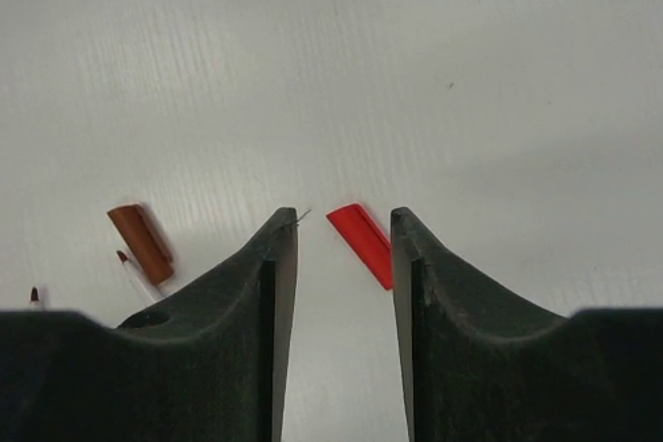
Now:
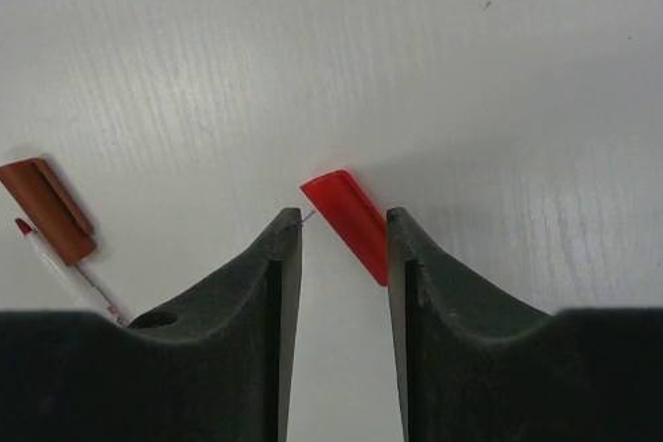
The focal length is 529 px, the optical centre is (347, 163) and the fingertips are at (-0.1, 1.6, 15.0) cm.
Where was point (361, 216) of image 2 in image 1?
[370, 237]
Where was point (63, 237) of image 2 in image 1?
[152, 261]
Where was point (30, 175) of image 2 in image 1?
[132, 216]
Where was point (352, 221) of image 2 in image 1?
[364, 240]
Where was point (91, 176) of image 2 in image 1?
[175, 217]
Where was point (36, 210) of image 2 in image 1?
[135, 242]
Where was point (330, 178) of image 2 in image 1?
[347, 209]
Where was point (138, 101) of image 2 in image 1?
[212, 162]
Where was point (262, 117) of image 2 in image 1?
[298, 168]
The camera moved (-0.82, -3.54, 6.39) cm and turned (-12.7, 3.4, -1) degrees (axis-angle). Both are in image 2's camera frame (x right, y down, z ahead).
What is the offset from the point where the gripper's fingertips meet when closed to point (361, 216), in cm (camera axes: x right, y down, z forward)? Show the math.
Match in image 1: (370, 237)
Lens distortion: small
Without the rotation = (370, 237) rotated by (12.7, -3.4, 1) degrees = (338, 119)
Disparity in y = 119 - 216 = -97 px
Pixels from centre = 119 - 163 = -44 px
Depth = (focal length * move down - pixels from centre * move ahead) / disparity = (529 * (-3.54) - (-44) * 6.39) / (-97) = (-1872.66 - (-281.16)) / (-97) = -1591.5 / (-97) = 16.4 cm
Right of the camera = (x - centre x) * depth / focal length = (361 - 347) * 16.4 / 529 = 0.4 cm
Down from the camera = (y - centre y) * depth / focal length = (216 - 163) * 16.4 / 529 = 1.6 cm
Offset = (right, down, depth) - fingertips = (0.4, 1.6, 16.4) - (-0.1, 1.6, 15.0) = (0.5, 0.0, 1.4) cm
Would the fingertips close on that exact spot? maybe
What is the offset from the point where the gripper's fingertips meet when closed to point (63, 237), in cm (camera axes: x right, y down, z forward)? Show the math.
Match in image 1: (152, 261)
Lens distortion: small
Without the rotation = (152, 261) rotated by (12.7, -3.4, 1) degrees = (118, 140)
Disparity in y = 140 - 237 = -97 px
Pixels from centre = 140 - 163 = -23 px
Depth = (focal length * move down - pixels from centre * move ahead) / disparity = (529 * (-3.54) - (-23) * 6.39) / (-97) = (-1872.66 - (-146.97)) / (-97) = -1725.69 / (-97) = 17.8 cm
Right of the camera = (x - centre x) * depth / focal length = (63 - 347) * 17.8 / 529 = -9.6 cm
Down from the camera = (y - centre y) * depth / focal length = (237 - 163) * 17.8 / 529 = 2.5 cm
Offset = (right, down, depth) - fingertips = (-9.6, 2.5, 17.8) - (-0.1, 1.6, 15.0) = (-9.5, 0.9, 2.8) cm
Would the fingertips close on that exact spot? no
